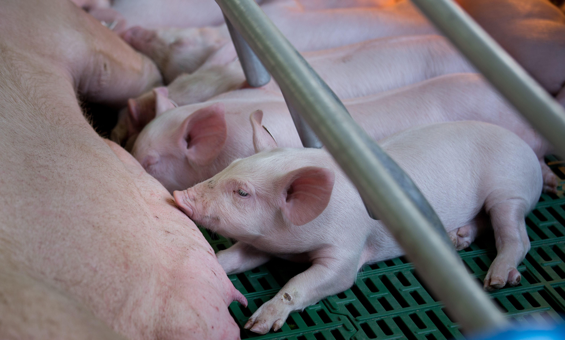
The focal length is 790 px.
Pixel (355, 85) sits deeper in the scene than pixel (259, 270), by 23 cm.
Pixel (139, 231) lies at roughly 67 cm from the camera.
The distance between the lens and pixel (237, 191) is 77 cm.
The piglet lying on floor at (340, 218) lies at roughly 77 cm from the camera.
